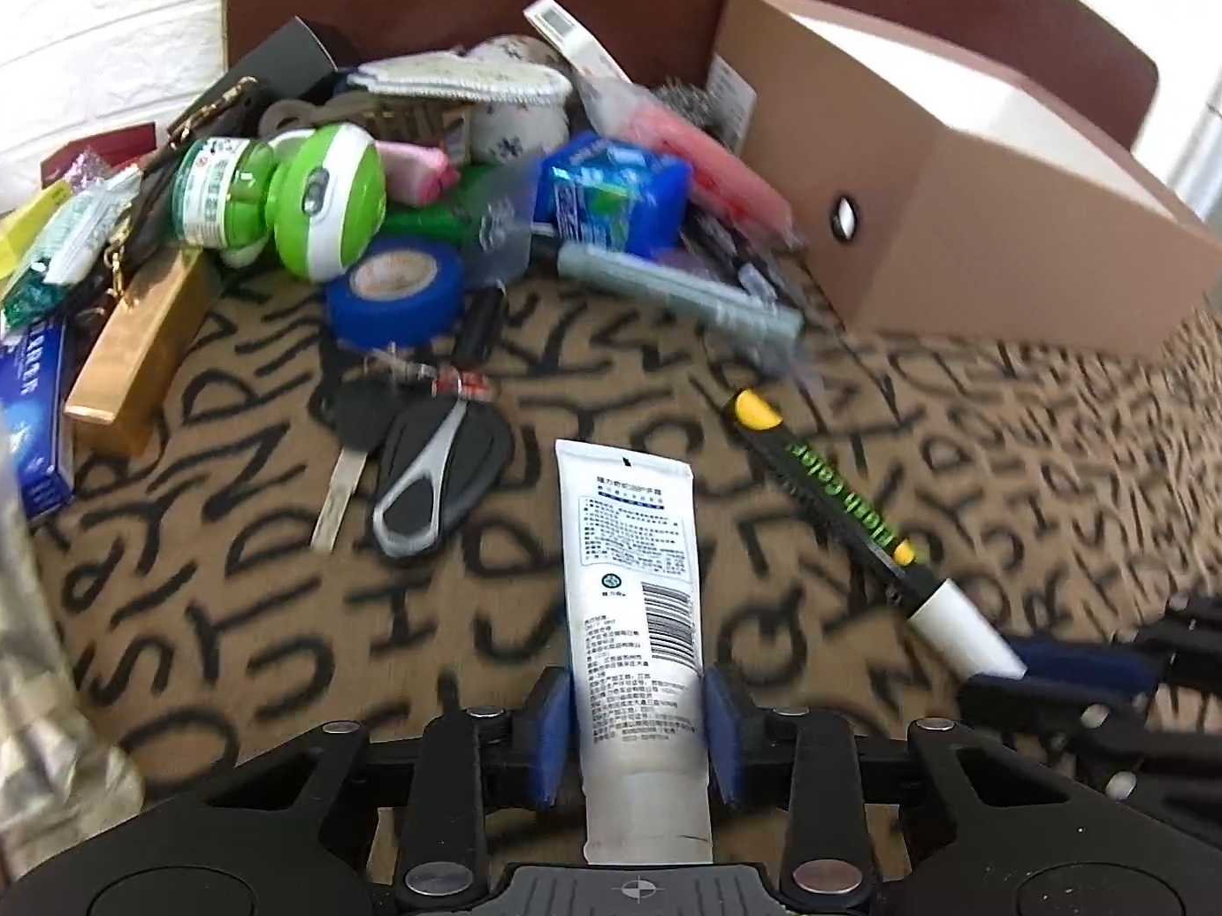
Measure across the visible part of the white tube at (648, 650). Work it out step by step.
True span: about 3.0 cm
Opposite edges: (570, 656), (702, 647)
Span in pixels = sqrt((702 - 570)^2 + (656 - 647)^2) = 132 px
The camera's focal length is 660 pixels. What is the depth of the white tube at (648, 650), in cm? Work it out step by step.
Distance = focal length * true span / span in pixels = 660 * 3.0 / 132 = 15.0 cm
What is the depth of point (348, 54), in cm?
30.5
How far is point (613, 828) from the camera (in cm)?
12.9
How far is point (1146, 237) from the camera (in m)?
0.265
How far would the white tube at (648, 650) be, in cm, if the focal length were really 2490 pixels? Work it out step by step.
Distance = focal length * true span / span in pixels = 2490 * 3.0 / 132 = 56.6 cm
